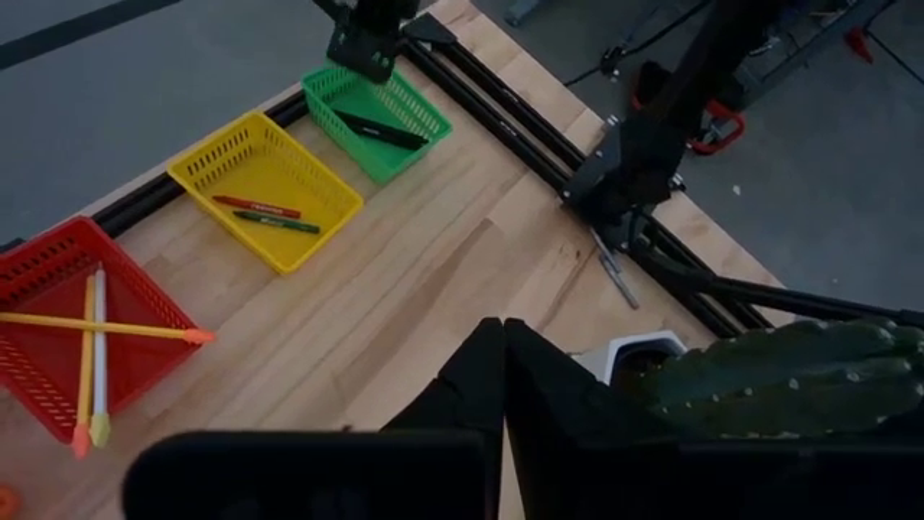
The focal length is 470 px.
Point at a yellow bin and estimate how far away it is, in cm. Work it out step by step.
Location: (233, 156)
Opposite edges: (226, 230), (300, 144)
Span in the image = √((300 − 226)² + (230 − 144)²) = 113 px
Real span ≈ 11.8 cm
Depth = focal length × real span ÷ span in the image = 470 × 11.8 ÷ 113 = 49.1 cm
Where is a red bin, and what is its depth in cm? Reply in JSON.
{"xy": [58, 275], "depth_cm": 40.0}
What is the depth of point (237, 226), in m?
0.444
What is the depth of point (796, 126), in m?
2.624
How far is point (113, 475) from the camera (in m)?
0.375
